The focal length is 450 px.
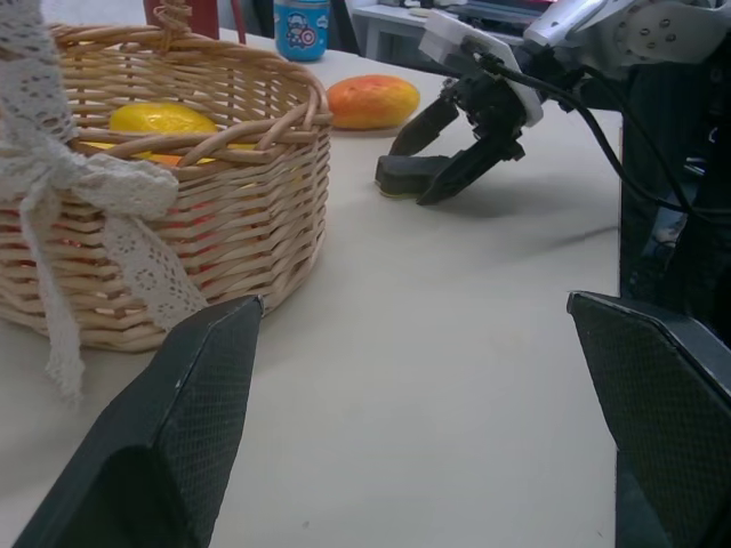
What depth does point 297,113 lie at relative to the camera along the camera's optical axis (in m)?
0.190

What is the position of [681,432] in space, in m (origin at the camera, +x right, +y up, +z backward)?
(0.047, -0.023, -0.066)

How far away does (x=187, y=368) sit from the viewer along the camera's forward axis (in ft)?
0.214

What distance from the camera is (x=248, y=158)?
6.68 inches

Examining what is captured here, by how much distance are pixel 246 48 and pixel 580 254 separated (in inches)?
10.76

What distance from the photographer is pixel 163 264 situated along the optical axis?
17.2 centimetres

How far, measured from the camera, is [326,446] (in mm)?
186

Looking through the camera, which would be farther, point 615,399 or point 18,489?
point 18,489

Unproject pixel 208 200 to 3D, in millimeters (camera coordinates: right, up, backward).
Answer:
(-58, 28, -168)

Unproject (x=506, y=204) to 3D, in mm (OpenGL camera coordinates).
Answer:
(117, 59, -369)

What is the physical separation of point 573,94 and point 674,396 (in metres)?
0.317

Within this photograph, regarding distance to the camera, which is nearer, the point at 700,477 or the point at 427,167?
the point at 700,477

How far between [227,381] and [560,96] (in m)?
0.319

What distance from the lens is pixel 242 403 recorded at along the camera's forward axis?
0.284 feet

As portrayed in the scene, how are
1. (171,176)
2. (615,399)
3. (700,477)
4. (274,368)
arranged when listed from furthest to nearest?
(274,368)
(171,176)
(615,399)
(700,477)

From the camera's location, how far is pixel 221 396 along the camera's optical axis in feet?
0.244

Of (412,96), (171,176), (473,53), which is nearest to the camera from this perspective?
(171,176)

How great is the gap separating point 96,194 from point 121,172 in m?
0.011

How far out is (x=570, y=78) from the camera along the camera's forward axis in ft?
1.078

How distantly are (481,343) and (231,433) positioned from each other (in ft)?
0.608

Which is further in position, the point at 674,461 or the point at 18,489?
the point at 18,489

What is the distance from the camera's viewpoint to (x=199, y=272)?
0.608 feet

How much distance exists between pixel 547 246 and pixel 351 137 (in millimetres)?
230
